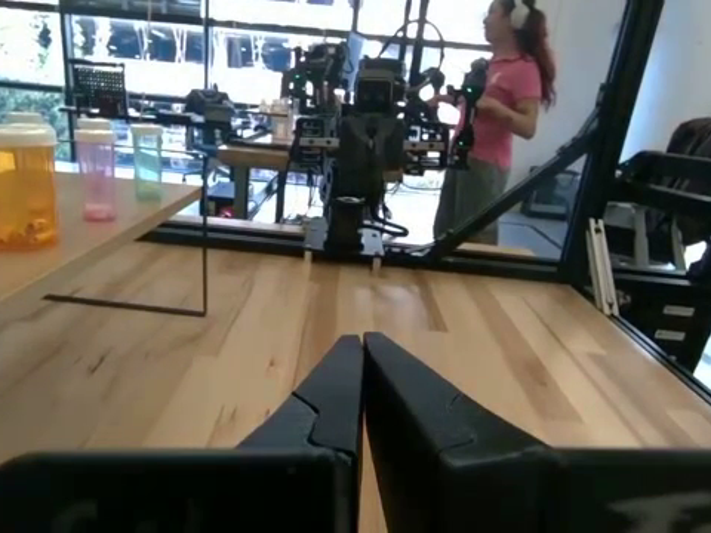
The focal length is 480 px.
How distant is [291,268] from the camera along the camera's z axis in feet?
2.301

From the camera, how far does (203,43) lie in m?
3.808

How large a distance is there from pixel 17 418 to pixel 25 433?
20mm

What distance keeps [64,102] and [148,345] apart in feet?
14.239

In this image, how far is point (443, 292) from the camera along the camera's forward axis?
26.89 inches

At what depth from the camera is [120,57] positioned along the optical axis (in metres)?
3.779

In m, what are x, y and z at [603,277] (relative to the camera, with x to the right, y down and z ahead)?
(0.350, 0.016, 0.709)

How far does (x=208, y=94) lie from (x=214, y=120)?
0.222 m

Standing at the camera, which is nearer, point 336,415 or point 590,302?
point 336,415

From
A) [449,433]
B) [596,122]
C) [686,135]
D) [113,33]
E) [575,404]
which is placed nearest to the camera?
[449,433]

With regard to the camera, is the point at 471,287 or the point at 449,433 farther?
the point at 471,287

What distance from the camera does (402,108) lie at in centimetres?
59.7

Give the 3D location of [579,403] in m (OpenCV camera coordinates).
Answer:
(0.205, 0.126, 0.456)

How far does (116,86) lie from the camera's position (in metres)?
3.791

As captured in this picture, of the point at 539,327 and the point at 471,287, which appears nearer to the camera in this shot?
the point at 539,327

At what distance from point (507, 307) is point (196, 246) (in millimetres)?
473

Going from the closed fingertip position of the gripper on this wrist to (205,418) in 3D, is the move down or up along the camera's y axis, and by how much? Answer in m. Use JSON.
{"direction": "down", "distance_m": 0.098}

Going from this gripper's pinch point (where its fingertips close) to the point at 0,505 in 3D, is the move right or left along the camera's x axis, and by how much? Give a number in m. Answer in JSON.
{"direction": "left", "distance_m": 0.028}

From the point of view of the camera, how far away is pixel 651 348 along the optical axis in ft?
1.932

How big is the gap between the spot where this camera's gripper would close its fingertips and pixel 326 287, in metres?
0.541

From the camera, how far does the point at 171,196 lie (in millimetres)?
417

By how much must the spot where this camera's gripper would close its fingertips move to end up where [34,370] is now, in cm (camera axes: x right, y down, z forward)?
(-27.8, 7.0, 27.9)

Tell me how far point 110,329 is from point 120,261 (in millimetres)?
205

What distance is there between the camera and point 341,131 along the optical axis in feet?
1.896

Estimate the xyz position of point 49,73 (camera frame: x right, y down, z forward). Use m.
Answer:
(-2.542, -1.609, 3.771)

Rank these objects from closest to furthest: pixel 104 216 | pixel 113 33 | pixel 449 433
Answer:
1. pixel 449 433
2. pixel 104 216
3. pixel 113 33
